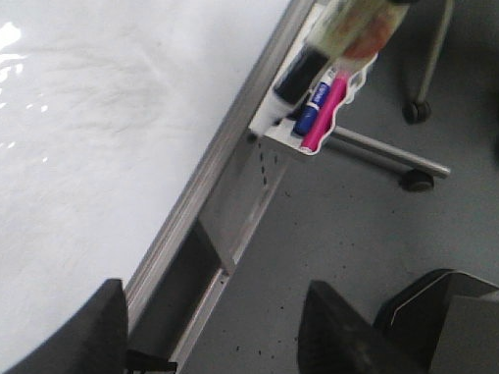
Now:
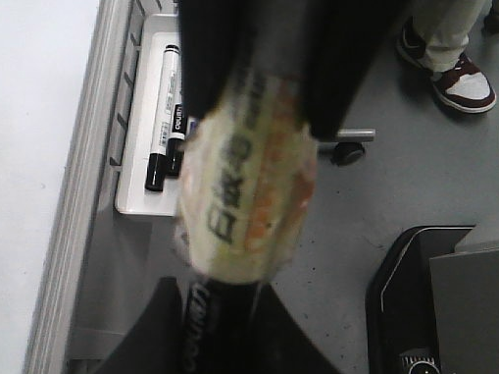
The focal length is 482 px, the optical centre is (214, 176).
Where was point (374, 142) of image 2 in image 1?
[445, 182]
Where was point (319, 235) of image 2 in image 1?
[360, 241]
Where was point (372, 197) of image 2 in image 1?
[421, 229]
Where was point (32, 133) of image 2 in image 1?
[247, 34]
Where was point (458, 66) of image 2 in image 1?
out of view
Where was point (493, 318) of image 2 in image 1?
[489, 354]
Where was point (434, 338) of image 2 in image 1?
[428, 360]
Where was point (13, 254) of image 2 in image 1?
[210, 103]
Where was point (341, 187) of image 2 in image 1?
[398, 209]
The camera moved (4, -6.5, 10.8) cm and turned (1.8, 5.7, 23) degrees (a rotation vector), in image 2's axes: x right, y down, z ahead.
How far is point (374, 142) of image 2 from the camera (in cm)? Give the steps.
Match in image 1: (445, 182)
Lens distortion: small
Without the rotation = (445, 182) rotated by (-1.8, -5.7, -23) degrees = (377, 119)
Parallax in y = 119 - 142 = -23 px
Pixels from centre = 119 - 176 = -57 px
Depth = (focal length × move down - pixels from centre × move ahead) / parallax = (482 × (-6.5) - (-57) × 10.8) / (-23) = (-3133 - (-615.6)) / (-23) = -2517.4 / (-23) = 109.5 cm
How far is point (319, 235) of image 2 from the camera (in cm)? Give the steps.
Match in image 1: (360, 241)
Lens distortion: small
Without the rotation = (360, 241) rotated by (-1.8, -5.7, -23) degrees = (327, 203)
Parallax in y = 203 - 235 = -32 px
Pixels from centre = 203 - 176 = 27 px
Depth = (focal length × move down - pixels from centre × move ahead) / parallax = (482 × (-6.5) - 27 × 10.8) / (-32) = (-3133 - 291.6) / (-32) = -3424.6 / (-32) = 107.0 cm
